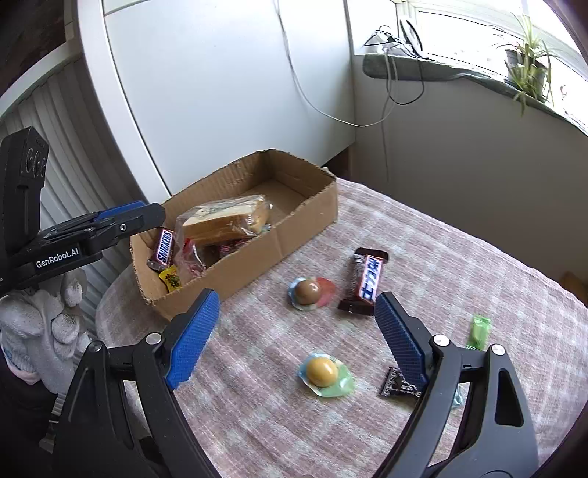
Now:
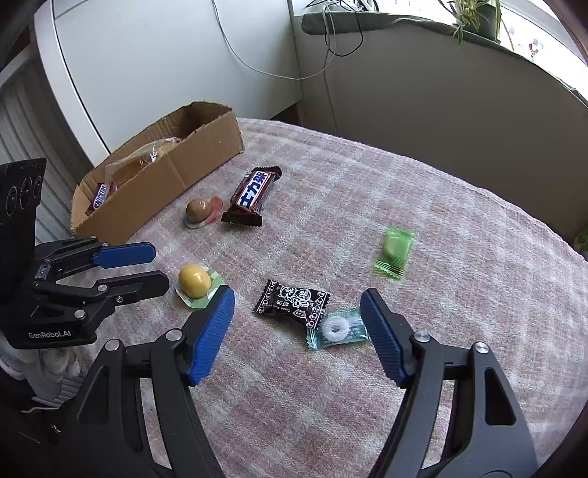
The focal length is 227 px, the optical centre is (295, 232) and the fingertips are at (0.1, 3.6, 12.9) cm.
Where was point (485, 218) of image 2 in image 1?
[534, 298]
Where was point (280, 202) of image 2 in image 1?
[389, 289]
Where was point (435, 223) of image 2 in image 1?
[503, 308]
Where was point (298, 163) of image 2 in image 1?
[397, 245]
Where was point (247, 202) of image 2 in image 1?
[369, 294]
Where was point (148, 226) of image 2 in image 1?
[240, 298]
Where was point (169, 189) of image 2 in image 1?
[267, 260]
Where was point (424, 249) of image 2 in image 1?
[495, 332]
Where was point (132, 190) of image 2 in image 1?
[232, 265]
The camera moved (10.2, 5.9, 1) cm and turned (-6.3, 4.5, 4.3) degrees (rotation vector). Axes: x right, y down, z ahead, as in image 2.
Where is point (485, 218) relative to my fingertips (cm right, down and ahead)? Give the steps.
Match in image 1: (534, 298)
Lens distortion: too large to triangulate
Depth by eye ≈ 17.6 cm
Right of the camera ≈ 20.1 cm
Down from the camera ≈ -1.5 cm
Offset = (right, down, depth) - fingertips = (20.1, -1.5, 17.6) - (0.1, 3.6, 12.9) = (20.0, -5.1, 4.7) cm
Would closing now pinch that exact spot? no
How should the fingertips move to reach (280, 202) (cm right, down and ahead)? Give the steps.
Match in image 1: (389, 289)
Lens distortion: too large to triangulate
Depth by eye ≈ 22.6 cm
Right of the camera = (x - centre x) · depth / focal length = (280 - 295) · 22.6 / 227 = -1.5 cm
Down from the camera = (y - centre y) · depth / focal length = (202 - 232) · 22.6 / 227 = -3.0 cm
Offset = (right, down, depth) - fingertips = (-1.5, -3.0, 22.6) - (0.1, 3.6, 12.9) = (-1.6, -6.6, 9.7) cm
Would closing now pinch that exact spot? no
